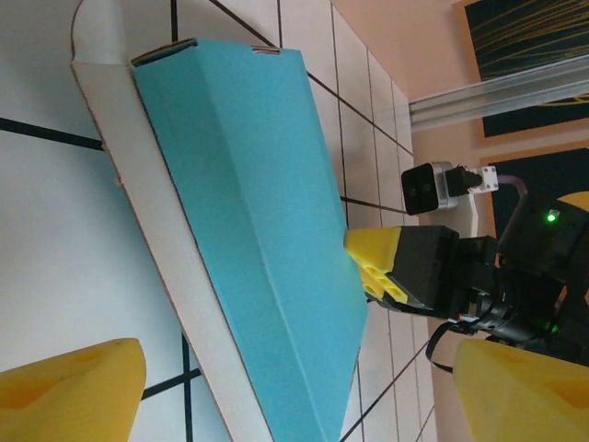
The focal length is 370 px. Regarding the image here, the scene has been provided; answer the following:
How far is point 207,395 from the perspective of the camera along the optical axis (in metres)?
0.176

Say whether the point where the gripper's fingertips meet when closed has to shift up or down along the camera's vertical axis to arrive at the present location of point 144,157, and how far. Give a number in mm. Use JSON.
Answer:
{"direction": "up", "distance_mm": 58}

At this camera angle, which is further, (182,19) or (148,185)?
(182,19)

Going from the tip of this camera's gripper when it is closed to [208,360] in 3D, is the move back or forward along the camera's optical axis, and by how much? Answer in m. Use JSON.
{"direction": "forward", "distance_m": 0.051}

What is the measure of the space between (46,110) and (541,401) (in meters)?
0.160

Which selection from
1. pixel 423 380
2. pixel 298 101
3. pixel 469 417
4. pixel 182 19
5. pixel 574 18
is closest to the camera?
pixel 469 417

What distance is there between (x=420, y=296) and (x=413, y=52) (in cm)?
35.0

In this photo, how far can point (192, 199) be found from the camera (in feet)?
0.457

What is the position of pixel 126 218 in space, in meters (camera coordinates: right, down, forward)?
(-0.068, -0.002, 0.149)

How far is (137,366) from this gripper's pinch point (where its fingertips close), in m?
0.041

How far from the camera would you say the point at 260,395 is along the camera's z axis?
0.532 ft

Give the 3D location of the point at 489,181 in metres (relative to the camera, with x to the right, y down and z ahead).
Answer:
(0.163, -0.034, 0.301)

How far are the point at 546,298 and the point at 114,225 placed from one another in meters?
0.306

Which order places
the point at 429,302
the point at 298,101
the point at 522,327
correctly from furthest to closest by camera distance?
the point at 522,327
the point at 429,302
the point at 298,101

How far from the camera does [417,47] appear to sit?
45.1 cm

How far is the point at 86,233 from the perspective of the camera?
0.438ft

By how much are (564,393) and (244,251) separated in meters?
0.107

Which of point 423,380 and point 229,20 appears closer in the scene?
point 229,20

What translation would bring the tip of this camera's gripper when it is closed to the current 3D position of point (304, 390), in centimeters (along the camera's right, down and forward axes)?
(0.4, 4.1, 6.8)

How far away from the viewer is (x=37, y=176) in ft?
0.399

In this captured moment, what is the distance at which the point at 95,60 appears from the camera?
14.2cm

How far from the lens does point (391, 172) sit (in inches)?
19.08

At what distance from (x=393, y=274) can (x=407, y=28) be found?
0.309 m

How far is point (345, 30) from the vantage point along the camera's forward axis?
1.263ft

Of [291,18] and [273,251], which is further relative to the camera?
[291,18]

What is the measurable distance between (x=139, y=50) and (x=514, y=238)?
0.303 m

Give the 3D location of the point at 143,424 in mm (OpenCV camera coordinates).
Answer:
(-61, 81, 146)
